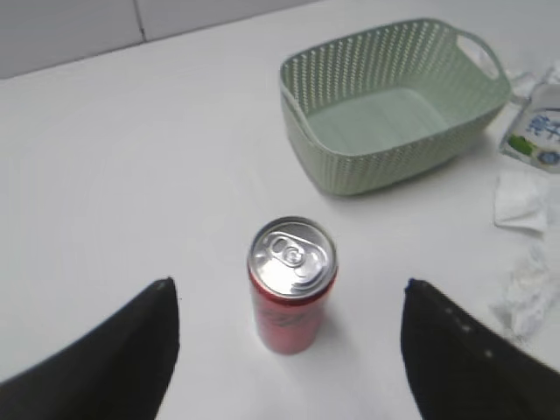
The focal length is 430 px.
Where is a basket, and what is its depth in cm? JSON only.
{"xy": [385, 163], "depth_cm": 40.5}
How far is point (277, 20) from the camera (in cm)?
58.2
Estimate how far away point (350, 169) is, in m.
0.40
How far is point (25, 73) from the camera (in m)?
0.54
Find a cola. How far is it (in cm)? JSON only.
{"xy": [291, 288], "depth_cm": 23.2}
